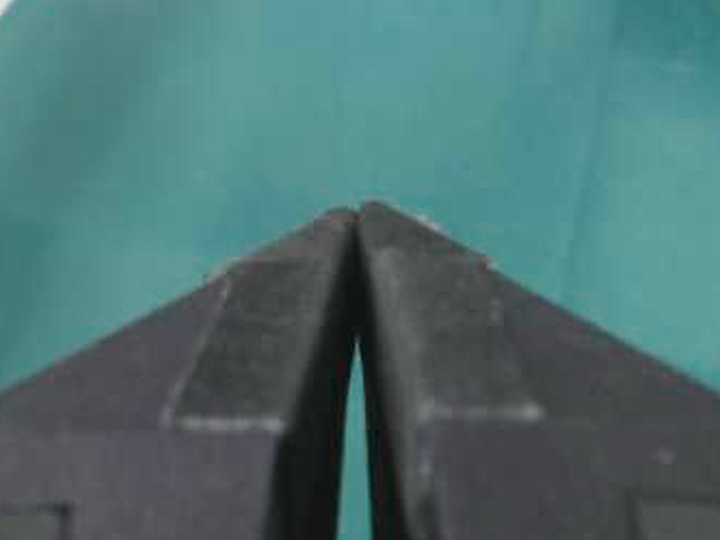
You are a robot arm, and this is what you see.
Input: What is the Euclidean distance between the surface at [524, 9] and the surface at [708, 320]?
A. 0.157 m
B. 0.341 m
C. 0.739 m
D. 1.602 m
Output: A
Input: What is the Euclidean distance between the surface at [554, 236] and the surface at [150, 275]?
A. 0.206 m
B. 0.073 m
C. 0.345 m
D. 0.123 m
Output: D
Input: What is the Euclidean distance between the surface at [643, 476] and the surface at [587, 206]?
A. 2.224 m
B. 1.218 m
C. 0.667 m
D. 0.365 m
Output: D
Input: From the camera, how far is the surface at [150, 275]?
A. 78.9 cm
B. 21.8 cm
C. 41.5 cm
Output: C
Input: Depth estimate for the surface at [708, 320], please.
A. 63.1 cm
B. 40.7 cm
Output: B
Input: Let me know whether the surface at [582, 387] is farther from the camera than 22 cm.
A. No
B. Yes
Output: A
